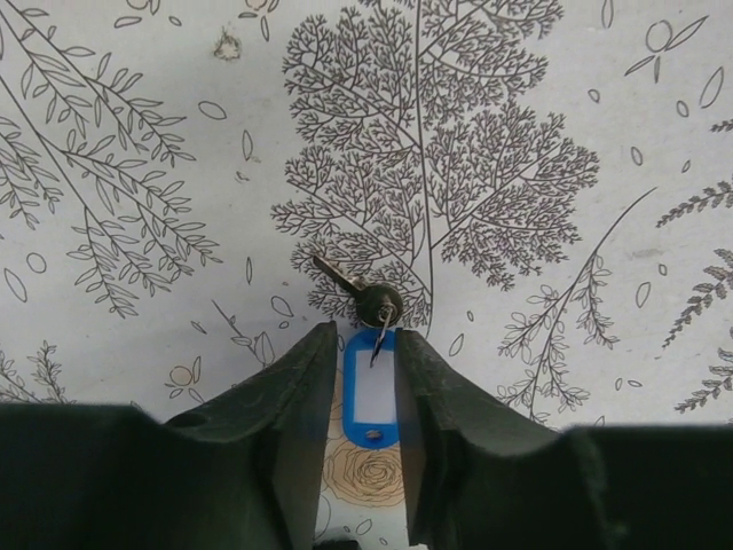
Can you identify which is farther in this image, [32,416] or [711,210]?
[711,210]

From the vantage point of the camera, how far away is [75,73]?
0.13m

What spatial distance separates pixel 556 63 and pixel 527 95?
0.01 meters

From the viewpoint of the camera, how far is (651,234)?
143 mm

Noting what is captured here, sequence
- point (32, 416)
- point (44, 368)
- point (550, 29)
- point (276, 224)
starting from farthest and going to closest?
1. point (44, 368)
2. point (276, 224)
3. point (550, 29)
4. point (32, 416)

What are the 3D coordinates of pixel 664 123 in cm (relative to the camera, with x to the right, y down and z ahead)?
(8.0, -4.1, 13.1)

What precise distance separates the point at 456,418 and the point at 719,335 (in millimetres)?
127

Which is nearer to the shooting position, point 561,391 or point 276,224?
point 276,224

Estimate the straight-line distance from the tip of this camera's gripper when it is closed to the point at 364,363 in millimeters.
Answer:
14

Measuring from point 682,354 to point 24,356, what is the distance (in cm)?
21.7

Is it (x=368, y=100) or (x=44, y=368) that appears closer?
(x=368, y=100)

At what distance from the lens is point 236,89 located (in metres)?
0.13

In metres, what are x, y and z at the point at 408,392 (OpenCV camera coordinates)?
(0.008, 0.024, 0.099)

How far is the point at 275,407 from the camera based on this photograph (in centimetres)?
8.5

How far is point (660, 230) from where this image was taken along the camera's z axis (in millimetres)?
143

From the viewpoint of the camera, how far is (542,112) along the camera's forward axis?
0.13 metres

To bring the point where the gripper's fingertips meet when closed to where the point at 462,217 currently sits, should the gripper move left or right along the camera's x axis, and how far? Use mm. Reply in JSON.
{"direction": "right", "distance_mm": 29}

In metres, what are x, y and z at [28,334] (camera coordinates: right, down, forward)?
(-0.109, 0.019, 0.157)

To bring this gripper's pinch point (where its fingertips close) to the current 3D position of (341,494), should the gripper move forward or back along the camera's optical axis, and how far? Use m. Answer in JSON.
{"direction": "forward", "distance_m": 0.037}

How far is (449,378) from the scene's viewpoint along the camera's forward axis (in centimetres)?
10.2

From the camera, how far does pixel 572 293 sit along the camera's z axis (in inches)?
5.95

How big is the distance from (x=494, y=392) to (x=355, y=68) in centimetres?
11.1

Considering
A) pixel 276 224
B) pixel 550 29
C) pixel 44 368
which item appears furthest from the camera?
pixel 44 368

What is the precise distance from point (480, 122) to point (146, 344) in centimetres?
12.3

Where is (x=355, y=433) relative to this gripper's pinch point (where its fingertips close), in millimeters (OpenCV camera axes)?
(-2, 35, 22)

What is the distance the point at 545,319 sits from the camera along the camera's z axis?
0.508 feet
